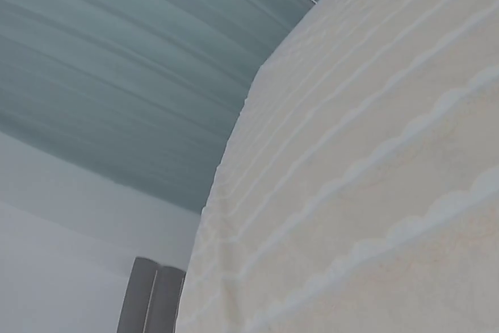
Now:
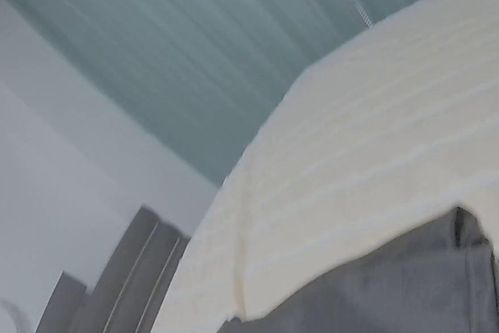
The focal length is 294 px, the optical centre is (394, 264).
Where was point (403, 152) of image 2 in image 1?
[424, 109]
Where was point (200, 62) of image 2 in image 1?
[151, 95]
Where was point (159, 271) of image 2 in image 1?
[172, 319]
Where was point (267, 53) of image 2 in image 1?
[218, 64]
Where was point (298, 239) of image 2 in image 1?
[299, 279]
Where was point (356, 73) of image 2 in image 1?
[318, 45]
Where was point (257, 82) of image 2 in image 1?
[216, 98]
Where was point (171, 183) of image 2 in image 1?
[159, 226]
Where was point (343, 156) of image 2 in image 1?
[331, 141]
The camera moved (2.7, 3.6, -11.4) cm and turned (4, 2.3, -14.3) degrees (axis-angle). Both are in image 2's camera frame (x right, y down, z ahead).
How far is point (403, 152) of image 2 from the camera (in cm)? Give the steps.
Same point in image 1: (424, 109)
Lens distortion: too large to triangulate
Estimated depth: about 31.0 cm
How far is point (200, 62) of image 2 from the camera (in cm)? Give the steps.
Same point in image 1: (151, 95)
Lens distortion: too large to triangulate
Estimated depth: about 128.3 cm
